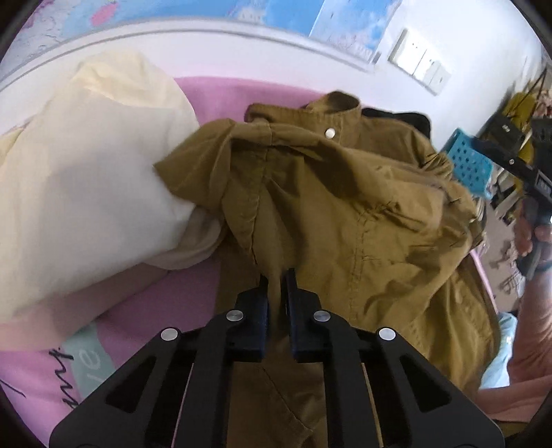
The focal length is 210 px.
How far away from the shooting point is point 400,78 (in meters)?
0.314

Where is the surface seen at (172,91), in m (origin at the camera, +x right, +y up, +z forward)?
(-0.096, 0.123, 0.150)

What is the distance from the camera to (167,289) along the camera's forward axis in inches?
5.63

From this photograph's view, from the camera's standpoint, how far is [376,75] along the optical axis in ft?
0.986

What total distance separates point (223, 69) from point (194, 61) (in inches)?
1.69

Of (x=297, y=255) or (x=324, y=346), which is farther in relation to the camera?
(x=297, y=255)

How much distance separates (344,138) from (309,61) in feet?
0.458

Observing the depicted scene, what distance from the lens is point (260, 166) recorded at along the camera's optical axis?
0.428ft

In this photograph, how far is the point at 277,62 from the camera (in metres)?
0.239

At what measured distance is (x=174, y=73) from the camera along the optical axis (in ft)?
0.651

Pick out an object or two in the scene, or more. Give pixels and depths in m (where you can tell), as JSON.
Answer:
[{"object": "pink bedsheet", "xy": [214, 100], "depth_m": 0.244}, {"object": "dark black garment", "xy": [411, 119], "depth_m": 0.302}, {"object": "blue perforated plastic basket", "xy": [469, 164]}]

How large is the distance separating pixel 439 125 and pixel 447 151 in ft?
0.602

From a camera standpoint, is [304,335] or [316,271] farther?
[316,271]

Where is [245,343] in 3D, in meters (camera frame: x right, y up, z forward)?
(-0.011, -0.041, 0.067)

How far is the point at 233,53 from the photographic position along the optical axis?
0.206m

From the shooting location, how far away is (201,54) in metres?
0.191

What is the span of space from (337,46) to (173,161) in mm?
310

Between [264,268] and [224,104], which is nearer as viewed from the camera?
[264,268]
